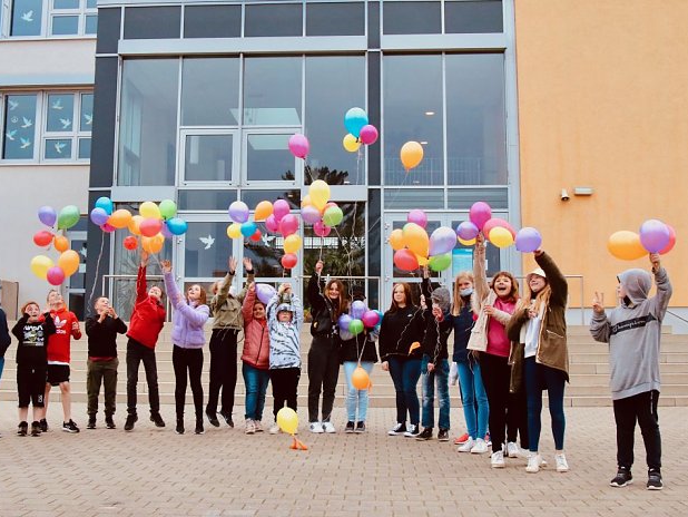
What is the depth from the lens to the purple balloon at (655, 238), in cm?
606.6
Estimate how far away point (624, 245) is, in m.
6.422
